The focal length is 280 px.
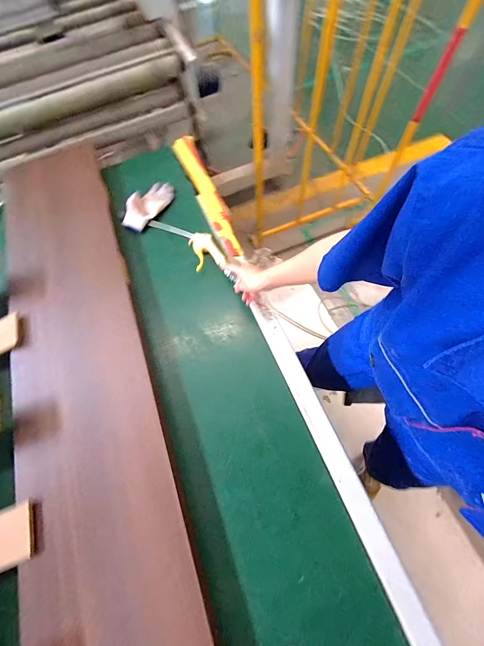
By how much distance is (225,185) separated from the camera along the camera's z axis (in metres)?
1.862

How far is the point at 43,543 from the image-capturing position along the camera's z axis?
1.534 feet

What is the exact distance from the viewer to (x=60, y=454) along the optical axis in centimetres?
54.0

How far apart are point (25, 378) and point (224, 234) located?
1.924 feet

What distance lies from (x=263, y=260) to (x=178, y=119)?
0.813 metres

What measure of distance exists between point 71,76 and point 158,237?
81.5cm

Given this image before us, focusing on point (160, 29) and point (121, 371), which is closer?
point (121, 371)

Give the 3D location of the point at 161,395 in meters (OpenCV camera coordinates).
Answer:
(-0.174, 0.157, 0.604)

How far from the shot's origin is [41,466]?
1.736ft

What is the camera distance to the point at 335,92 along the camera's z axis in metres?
2.173

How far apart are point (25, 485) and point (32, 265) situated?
53.3 cm

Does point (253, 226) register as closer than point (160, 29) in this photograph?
No

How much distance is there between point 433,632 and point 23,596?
2.134 feet

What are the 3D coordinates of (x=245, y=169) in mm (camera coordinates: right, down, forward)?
(24, -993, 1795)

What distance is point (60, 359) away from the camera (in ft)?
2.114

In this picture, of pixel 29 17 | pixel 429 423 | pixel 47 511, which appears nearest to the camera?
pixel 429 423

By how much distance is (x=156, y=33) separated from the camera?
102.5 cm

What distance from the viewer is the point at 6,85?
1.035 meters

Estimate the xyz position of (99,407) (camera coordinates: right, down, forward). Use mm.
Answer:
(-306, 181, 599)

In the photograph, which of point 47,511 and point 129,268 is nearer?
point 47,511

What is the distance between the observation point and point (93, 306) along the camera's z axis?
71.6 cm

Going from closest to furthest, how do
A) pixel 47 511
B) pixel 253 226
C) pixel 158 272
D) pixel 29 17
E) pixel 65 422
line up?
pixel 47 511
pixel 65 422
pixel 158 272
pixel 29 17
pixel 253 226

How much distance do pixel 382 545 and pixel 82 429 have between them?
0.601 metres
